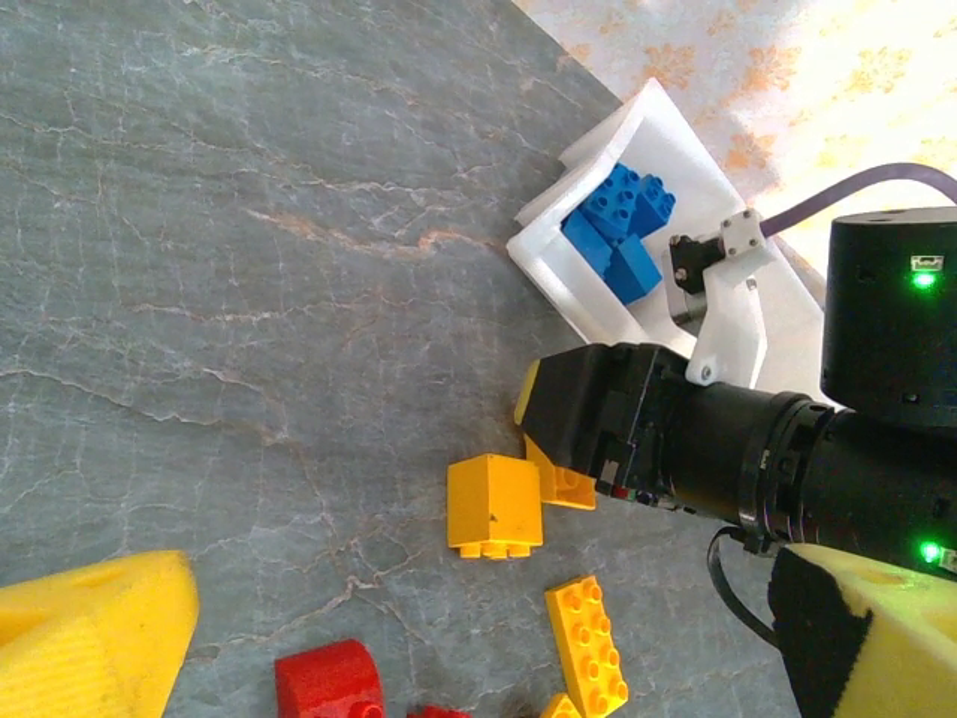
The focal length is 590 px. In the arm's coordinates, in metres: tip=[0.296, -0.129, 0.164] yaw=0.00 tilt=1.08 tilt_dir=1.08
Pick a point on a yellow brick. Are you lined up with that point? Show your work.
Yellow brick: pixel (565, 486)
Spot straight below the gripper: (189, 608)
Error right in the picture ≈ 0.166 m
Error up in the picture ≈ 0.061 m
Picture right, in the arm's axes = (cos(yaw), sin(yaw)) = (cos(0.00), sin(0.00)) = (1.000, 0.000)
Picture up, in the arm's axes = (-sin(yaw), cos(yaw)) = (0.000, 1.000)
Move = error right · picture right + error up · picture up = 0.166 · (1.000, 0.000) + 0.061 · (0.000, 1.000) = (0.166, 0.061) m
New position = tip + move = (0.296, -0.129) + (0.166, 0.061) = (0.462, -0.068) m
Distance to move = √(0.166² + 0.061²) = 0.177 m
Lined up (within 0.02 m)? 0.177 ≥ 0.02, so no
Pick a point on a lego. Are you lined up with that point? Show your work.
Lego: pixel (576, 612)
Spot straight below the gripper: (189, 608)
Error right in the picture ≈ 0.183 m
Error up in the picture ≈ 0.002 m
Picture right, in the arm's axes = (cos(yaw), sin(yaw)) = (cos(0.00), sin(0.00)) = (1.000, 0.000)
Picture up, in the arm's axes = (-sin(yaw), cos(yaw)) = (0.000, 1.000)
Move = error right · picture right + error up · picture up = 0.183 · (1.000, 0.000) + 0.002 · (0.000, 1.000) = (0.183, 0.002) m
New position = tip + move = (0.296, -0.129) + (0.183, 0.002) = (0.479, -0.127) m
Distance to move = √(0.183² + 0.002²) = 0.183 m
Lined up (within 0.02 m)? 0.183 ≥ 0.02, so no
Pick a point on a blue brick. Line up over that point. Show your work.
Blue brick: pixel (633, 275)
Spot straight below the gripper: (189, 608)
Error right in the picture ≈ 0.230 m
Error up in the picture ≈ 0.208 m
Picture right, in the arm's axes = (cos(yaw), sin(yaw)) = (cos(0.00), sin(0.00)) = (1.000, 0.000)
Picture up, in the arm's axes = (-sin(yaw), cos(yaw)) = (0.000, 1.000)
Move = error right · picture right + error up · picture up = 0.230 · (1.000, 0.000) + 0.208 · (0.000, 1.000) = (0.230, 0.208) m
New position = tip + move = (0.296, -0.129) + (0.230, 0.208) = (0.526, 0.079) m
Distance to move = √(0.230² + 0.208²) = 0.310 m
Lined up before the move (within 0.02 m)? 0.310 ≥ 0.02, so no
